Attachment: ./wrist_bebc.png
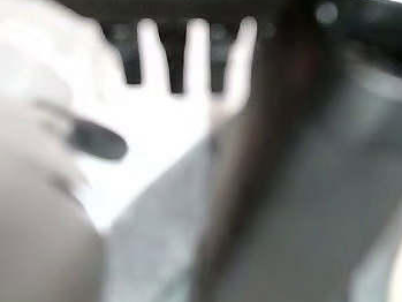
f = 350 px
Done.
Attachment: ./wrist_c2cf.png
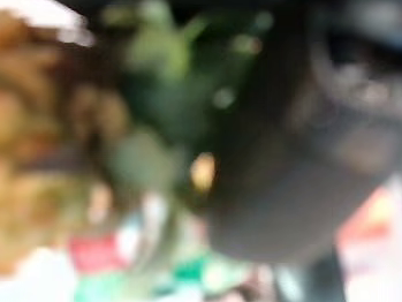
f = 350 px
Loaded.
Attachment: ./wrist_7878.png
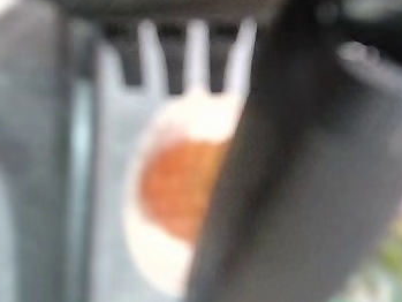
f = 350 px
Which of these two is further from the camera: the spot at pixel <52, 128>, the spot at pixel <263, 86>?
the spot at pixel <52, 128>
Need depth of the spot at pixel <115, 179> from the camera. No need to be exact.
0.25 m
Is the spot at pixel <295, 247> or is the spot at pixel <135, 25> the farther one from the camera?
the spot at pixel <135, 25>
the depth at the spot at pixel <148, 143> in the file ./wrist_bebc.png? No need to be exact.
0.57 m
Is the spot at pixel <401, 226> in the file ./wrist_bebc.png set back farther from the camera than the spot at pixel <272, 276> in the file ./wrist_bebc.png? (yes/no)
yes
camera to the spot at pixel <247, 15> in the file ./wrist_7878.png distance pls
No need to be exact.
0.06 m
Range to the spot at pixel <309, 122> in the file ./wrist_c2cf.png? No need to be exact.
0.07 m
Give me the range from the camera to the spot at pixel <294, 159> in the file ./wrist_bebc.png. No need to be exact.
0.07 m
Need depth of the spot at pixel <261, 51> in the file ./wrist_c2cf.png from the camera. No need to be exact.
0.06 m
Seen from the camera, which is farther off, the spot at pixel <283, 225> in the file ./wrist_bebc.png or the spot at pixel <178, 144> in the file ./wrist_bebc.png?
the spot at pixel <178, 144> in the file ./wrist_bebc.png
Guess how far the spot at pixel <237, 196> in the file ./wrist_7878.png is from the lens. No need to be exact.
0.08 m
